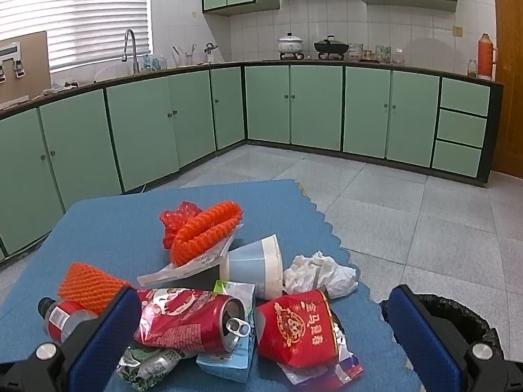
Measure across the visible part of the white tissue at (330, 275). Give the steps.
Actual size ~ 8.9 cm
Opposite edges: (285, 270), (356, 278)
Apparent size = sqrt((356 - 285)**2 + (278 - 270)**2) = 71 px
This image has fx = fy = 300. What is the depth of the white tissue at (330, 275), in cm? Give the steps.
Depth = focal length * actual size / apparent size = 300 * 8.9 / 71 = 37.6 cm
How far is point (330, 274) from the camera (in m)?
0.35
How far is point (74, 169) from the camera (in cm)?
142.4
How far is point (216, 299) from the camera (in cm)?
25.8
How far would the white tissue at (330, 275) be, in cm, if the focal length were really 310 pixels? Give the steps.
Depth = focal length * actual size / apparent size = 310 * 8.9 / 71 = 38.9 cm
